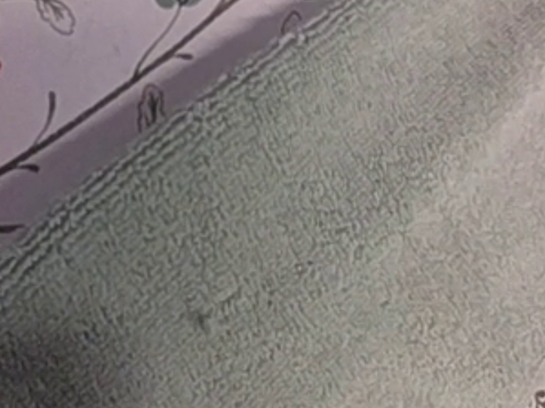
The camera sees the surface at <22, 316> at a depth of 4.2 inches.
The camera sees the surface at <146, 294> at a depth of 4.6 inches.
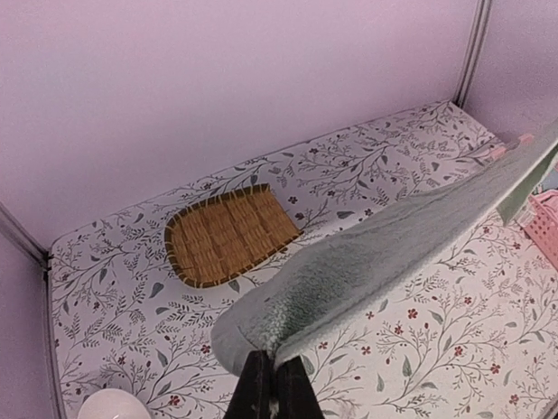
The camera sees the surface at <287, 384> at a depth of 2.8 inches.
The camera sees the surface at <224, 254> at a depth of 19.5 inches.
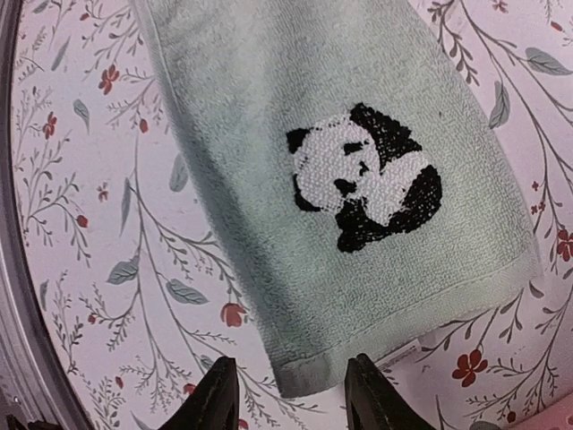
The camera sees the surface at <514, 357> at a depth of 4.3 inches.
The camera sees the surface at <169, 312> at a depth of 5.6 inches.
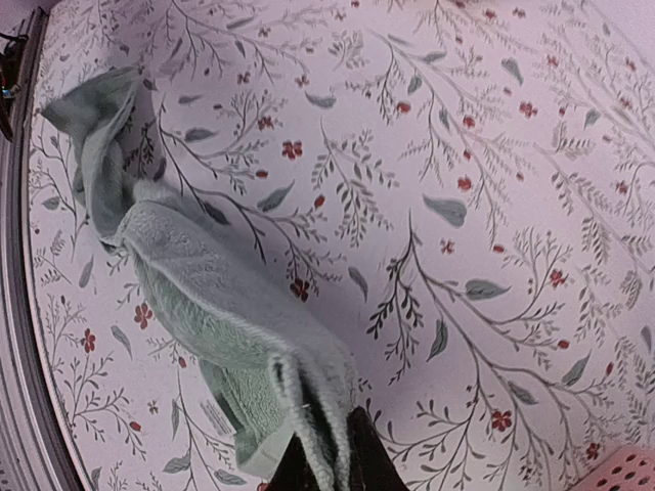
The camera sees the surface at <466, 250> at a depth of 8.8 inches.
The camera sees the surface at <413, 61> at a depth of 10.5 inches.
